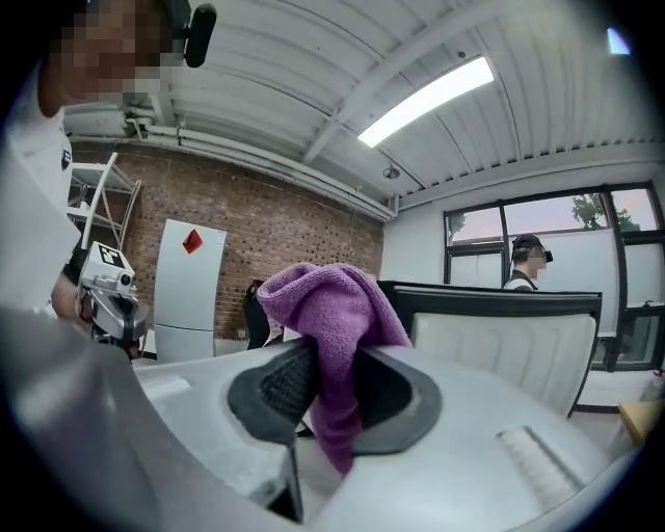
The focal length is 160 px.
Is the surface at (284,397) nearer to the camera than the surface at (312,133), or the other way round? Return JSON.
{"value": "surface at (284,397)"}
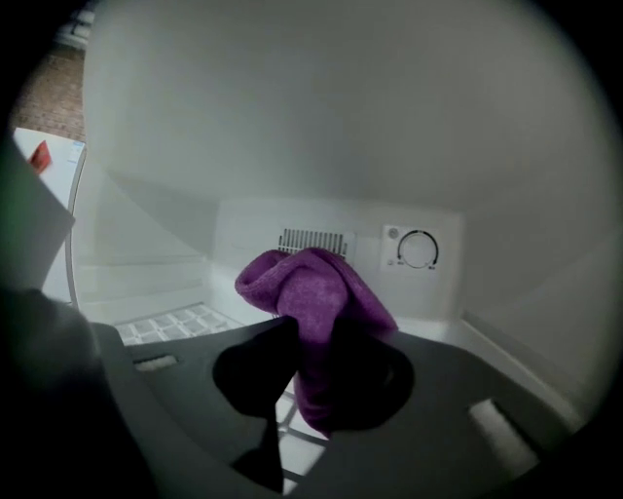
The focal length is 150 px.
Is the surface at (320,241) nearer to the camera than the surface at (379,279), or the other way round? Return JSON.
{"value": "surface at (379,279)"}
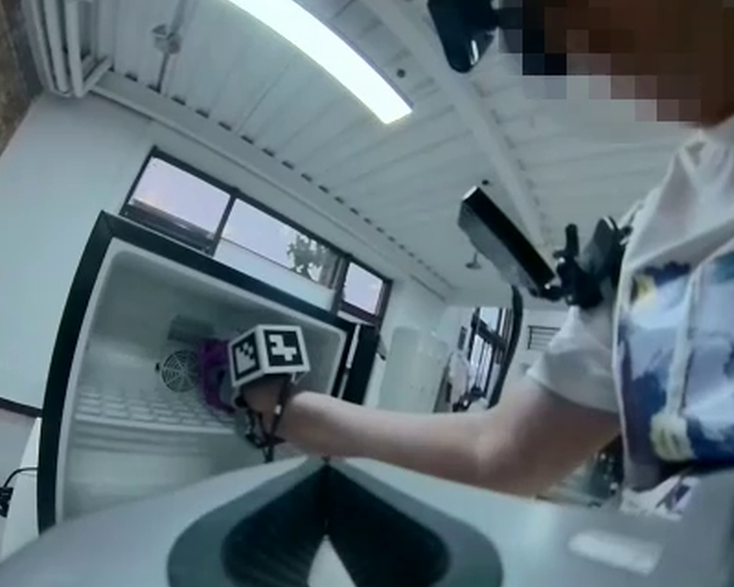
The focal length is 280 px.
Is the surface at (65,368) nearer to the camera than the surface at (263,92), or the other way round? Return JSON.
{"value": "surface at (65,368)"}
